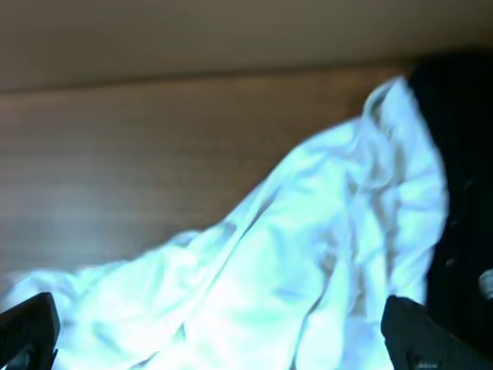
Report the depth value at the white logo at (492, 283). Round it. Roughly 28 cm from the viewpoint.
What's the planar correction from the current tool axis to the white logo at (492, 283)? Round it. The gripper should go 22 cm to the right and 12 cm down.
